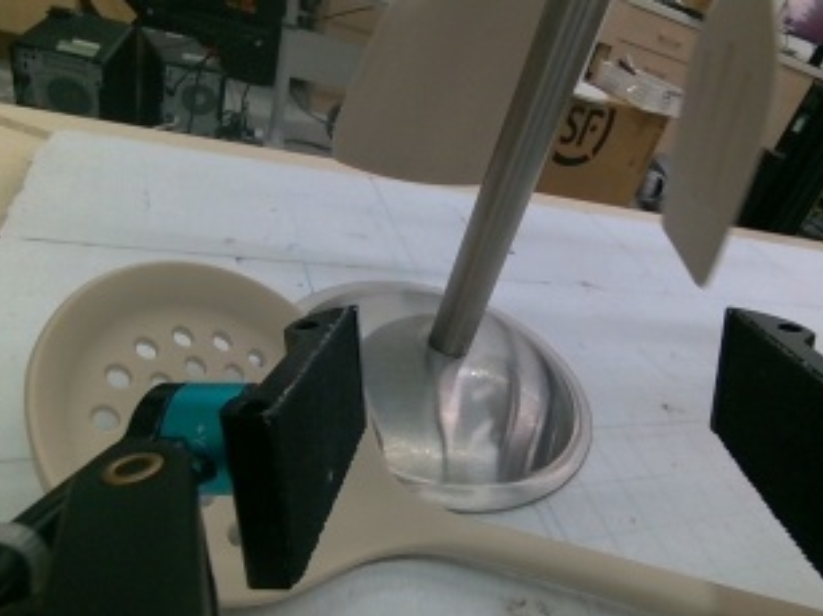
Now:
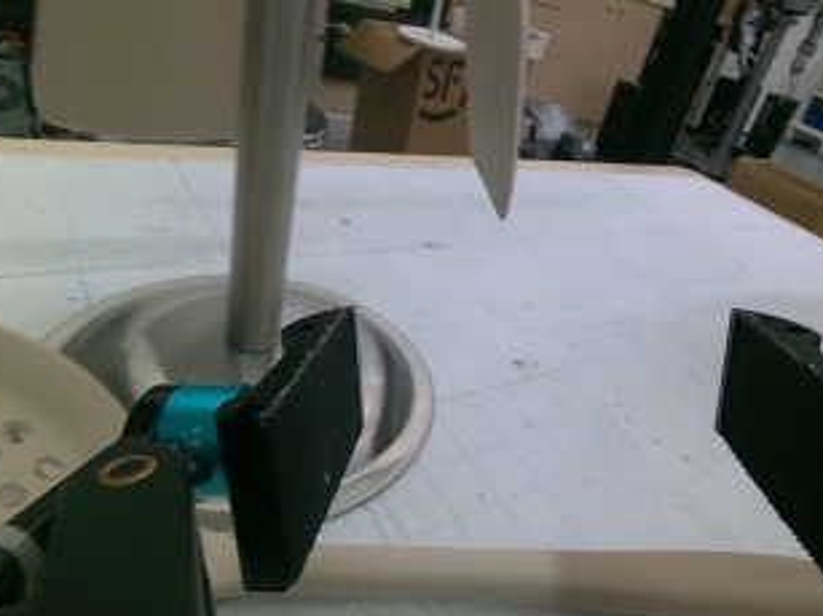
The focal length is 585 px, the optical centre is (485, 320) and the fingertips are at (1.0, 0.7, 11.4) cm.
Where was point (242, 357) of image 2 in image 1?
[439, 358]
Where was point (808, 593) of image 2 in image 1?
out of view
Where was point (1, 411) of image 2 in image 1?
[250, 346]
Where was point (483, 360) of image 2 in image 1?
[635, 398]
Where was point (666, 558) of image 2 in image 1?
[811, 614]
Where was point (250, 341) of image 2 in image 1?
[449, 344]
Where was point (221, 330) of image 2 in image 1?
[418, 331]
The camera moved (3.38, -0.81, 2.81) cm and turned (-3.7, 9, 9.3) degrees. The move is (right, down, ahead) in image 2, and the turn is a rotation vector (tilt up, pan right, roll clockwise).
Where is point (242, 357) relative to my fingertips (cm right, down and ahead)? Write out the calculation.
Match in image 1: (439, 358)
Lens distortion: small
With the camera's turn undone = (439, 358) rotated by (3.7, -9, -9.3) degrees = (349, 335)
Disparity in x = 349 − 242 = 107 px
Pixels from centre = 349 − 485 = -136 px
Depth = (focal length × move right − pixels from centre × move ahead) ÷ disparity = (585 × 3.38 − (-136) × 2.81) ÷ 107 = (1977.3 − (-382.16)) ÷ 107 = 2359.46 ÷ 107 = 22.1 cm
Right of the camera = (x − centre x) × depth ÷ focal length = (242 − 485) × 22.1 ÷ 585 = -9.2 cm
Down from the camera = (y − centre y) × depth ÷ focal length = (357 − 320) × 22.1 ÷ 585 = 1.4 cm
From the fingertips = (right, down, depth) − fingertips = (-9.2, 1.4, 22.1) − (1.0, 0.7, 11.4) = (-10.2, 0.7, 10.7) cm
Would closing now pinch that exact spot? no
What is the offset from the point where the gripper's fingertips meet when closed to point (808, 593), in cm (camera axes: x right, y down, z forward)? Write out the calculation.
Match in image 1: out of view, so can't triangulate
Depth by eye ≈ 19.6 cm
Right of the camera ≈ 10.9 cm
Down from the camera ≈ 9.3 cm
From the fingertips = (right, down, depth) − fingertips = (10.9, 9.3, 19.6) − (1.0, 0.7, 11.4) = (9.9, 8.6, 8.2) cm
Would closing now pinch that exact spot? no
